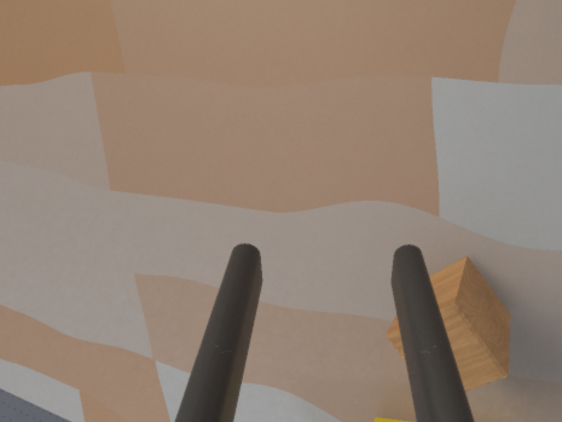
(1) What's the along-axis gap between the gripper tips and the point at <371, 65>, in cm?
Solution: 7.5cm
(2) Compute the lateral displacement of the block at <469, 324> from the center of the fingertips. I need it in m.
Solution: right: 0.046m
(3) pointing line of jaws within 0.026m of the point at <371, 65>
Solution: no
